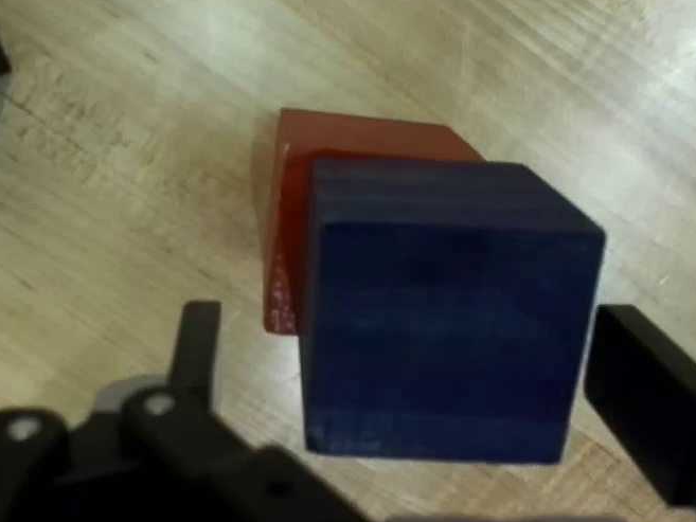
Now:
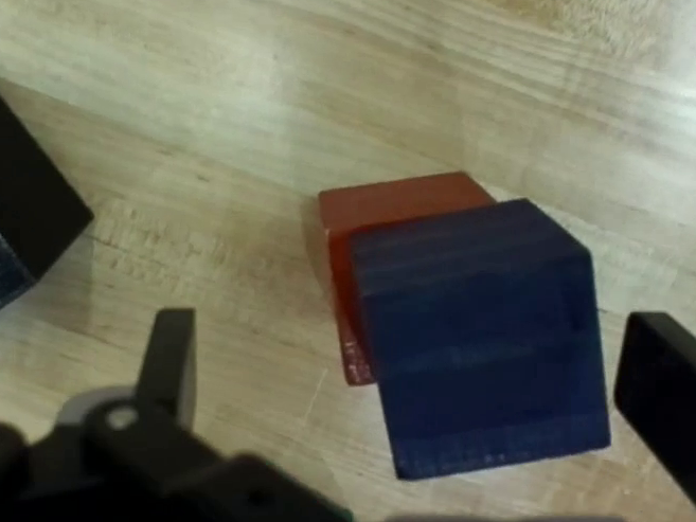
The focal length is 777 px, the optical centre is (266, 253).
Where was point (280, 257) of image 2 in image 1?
[218, 173]
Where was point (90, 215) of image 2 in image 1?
[6, 66]
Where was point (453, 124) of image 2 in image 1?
[451, 69]
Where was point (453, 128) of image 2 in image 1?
[449, 74]
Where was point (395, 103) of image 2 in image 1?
[393, 27]
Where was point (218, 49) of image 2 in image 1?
out of view
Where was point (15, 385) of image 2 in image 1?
out of view
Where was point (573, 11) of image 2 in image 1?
out of view
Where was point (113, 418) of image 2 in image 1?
on the gripper
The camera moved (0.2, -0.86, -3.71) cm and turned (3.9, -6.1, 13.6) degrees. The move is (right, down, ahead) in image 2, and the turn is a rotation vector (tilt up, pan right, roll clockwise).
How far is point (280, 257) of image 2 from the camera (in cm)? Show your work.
Match in image 1: (218, 173)
Lens distortion: small
With the camera's turn undone = (218, 173) rotated by (-3.9, 6.1, -13.6) degrees = (289, 229)
Disparity in y = 229 - 257 = -28 px
Pixels from centre = 229 - 253 = -24 px
Depth = (focal length × move down - pixels from centre × move ahead) / disparity = (777 × (-0.86) - (-24) × (-3.71)) / (-28) = (-668.22 - 89.04) / (-28) = -757.26 / (-28) = 27.0 cm
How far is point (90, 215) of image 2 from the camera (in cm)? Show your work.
Match in image 1: (6, 66)
Lens distortion: small
With the camera's turn undone = (6, 66) rotated by (-3.9, 6.1, -13.6) degrees = (68, 179)
Disparity in y = 179 - 215 = -36 px
Pixels from centre = 179 - 253 = -74 px
Depth = (focal length × move down - pixels from centre × move ahead) / disparity = (777 × (-0.86) - (-74) × (-3.71)) / (-36) = (-668.22 - 274.54) / (-36) = -942.76 / (-36) = 26.2 cm
